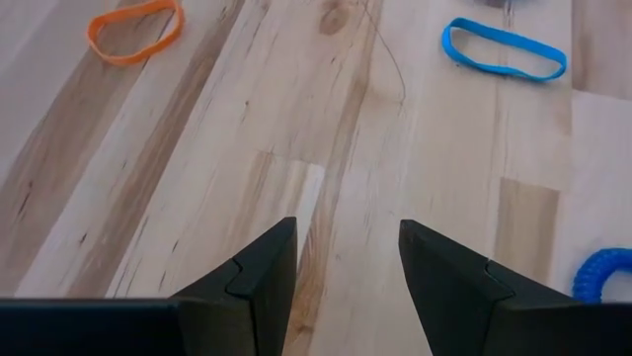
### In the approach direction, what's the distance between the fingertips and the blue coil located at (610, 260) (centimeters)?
3.3 cm

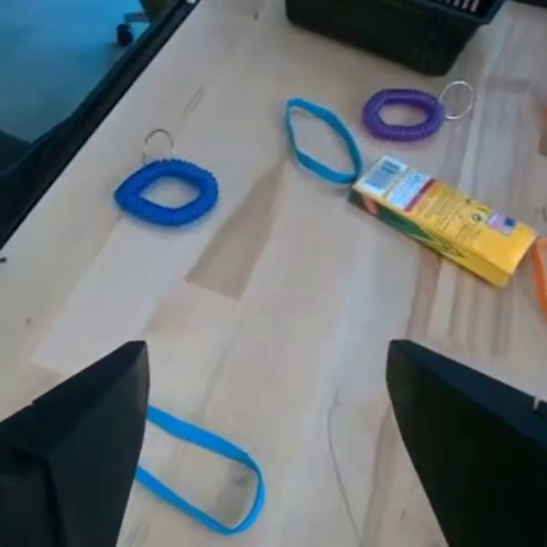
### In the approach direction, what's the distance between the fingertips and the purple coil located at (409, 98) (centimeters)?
25.8 cm

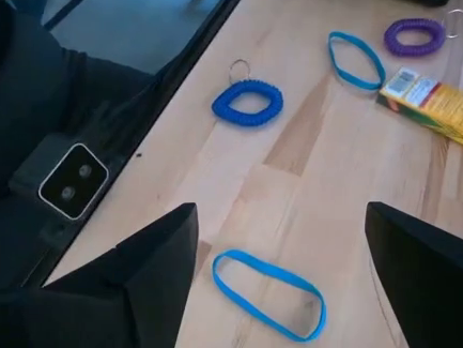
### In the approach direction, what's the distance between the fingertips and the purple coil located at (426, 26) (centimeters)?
24.6 cm

